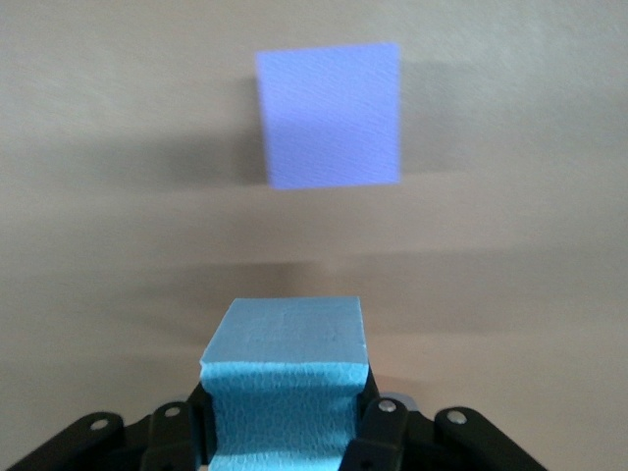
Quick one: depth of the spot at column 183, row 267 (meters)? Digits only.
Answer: 0.259
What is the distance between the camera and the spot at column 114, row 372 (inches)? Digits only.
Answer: 11.5
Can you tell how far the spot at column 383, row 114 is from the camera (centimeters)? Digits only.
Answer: 16.0
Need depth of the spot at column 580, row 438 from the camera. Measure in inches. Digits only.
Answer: 11.4
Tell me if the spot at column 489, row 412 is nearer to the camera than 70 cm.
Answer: yep
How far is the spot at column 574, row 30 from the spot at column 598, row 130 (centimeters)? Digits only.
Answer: 5.6
